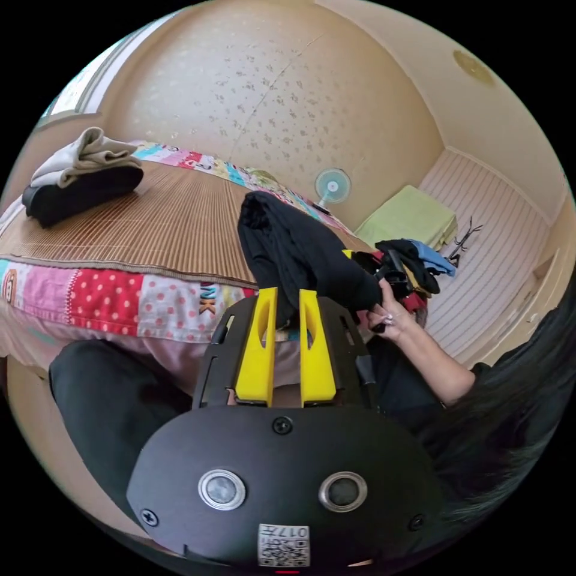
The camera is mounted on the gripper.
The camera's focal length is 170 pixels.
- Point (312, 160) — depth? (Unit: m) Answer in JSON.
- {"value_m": 1.5}
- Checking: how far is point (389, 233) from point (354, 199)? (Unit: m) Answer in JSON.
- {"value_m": 0.7}
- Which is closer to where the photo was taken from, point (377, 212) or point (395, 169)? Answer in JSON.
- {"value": "point (395, 169)"}
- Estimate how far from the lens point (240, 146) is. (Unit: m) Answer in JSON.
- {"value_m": 1.2}
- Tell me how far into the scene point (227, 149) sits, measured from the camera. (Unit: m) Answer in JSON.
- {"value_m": 1.2}
